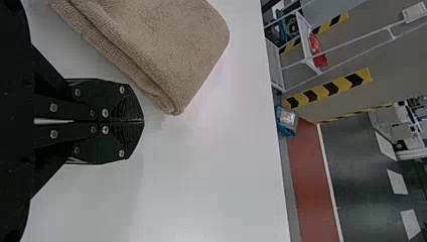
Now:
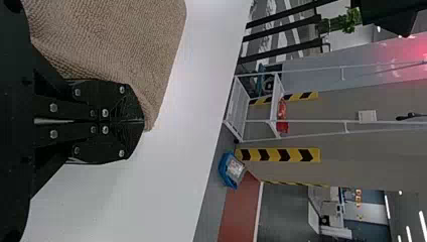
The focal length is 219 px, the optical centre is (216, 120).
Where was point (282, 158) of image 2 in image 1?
[331, 92]
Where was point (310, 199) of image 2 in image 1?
[376, 128]
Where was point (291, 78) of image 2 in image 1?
[314, 8]
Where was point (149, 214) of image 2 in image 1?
[242, 118]
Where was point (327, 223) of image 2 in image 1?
[404, 147]
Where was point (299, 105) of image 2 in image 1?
[331, 33]
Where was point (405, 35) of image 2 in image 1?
out of view
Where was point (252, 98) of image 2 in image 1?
[280, 47]
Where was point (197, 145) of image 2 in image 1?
[255, 71]
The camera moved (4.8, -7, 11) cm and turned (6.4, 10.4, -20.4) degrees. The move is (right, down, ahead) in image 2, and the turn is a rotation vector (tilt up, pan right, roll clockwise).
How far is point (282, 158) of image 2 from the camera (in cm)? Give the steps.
Match in image 1: (331, 92)
Lens distortion: small
Corrected for the turn = (331, 92) rotated by (-6.4, -10.4, 20.4) degrees = (283, 149)
Shift in y = 149 − 158 = -9 px, too small to triangulate
Depth by eye ≈ 200.4 cm
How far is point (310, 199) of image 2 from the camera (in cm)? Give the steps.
Match in image 1: (376, 128)
Lens distortion: small
Corrected for the turn = (376, 128) rotated by (-6.4, -10.4, 20.4) degrees = (310, 195)
Shift in y = 195 − 199 = -4 px, too small to triangulate
Depth by eye ≈ 595.3 cm
